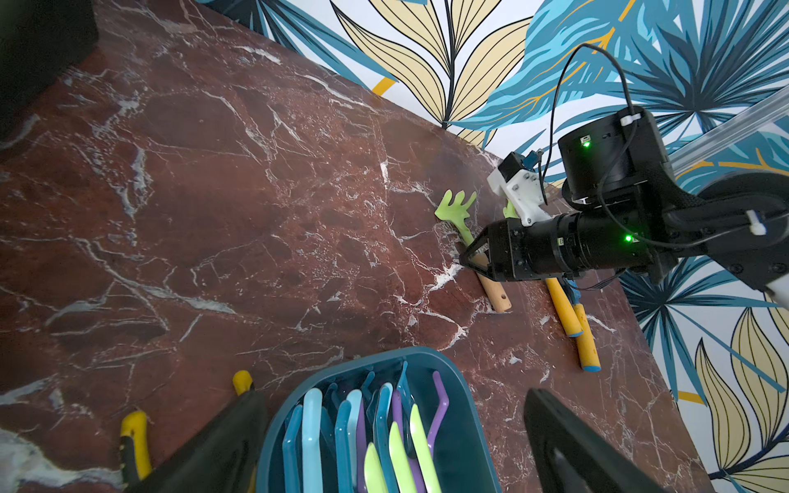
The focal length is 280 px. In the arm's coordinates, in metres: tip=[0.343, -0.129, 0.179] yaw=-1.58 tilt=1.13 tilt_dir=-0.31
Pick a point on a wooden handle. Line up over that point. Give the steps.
Wooden handle: at (494, 290)
Where the gripper would land: (297, 418)
Gap right in the image ≈ 0.249 m
Gap up in the image ≈ 0.148 m
Image right, in the arm's axes = (cos(yaw), sin(yaw)) = (cos(-1.58), sin(-1.58)) = (-0.009, -1.000)
Image up, in the arm's axes = (-sin(yaw), cos(yaw)) = (1.000, -0.009)
Move = gap right × image right + gap up × image up = 0.249 × (-0.009, -1.000) + 0.148 × (1.000, -0.009) = (0.146, -0.250) m
New position = tip + move = (0.343, -0.129) + (0.146, -0.250) = (0.489, -0.379) m
Length of the move = √(0.146² + (-0.250)²) = 0.290 m
Lined up before moving (within 0.02 m)? 0.290 ≥ 0.02, so no
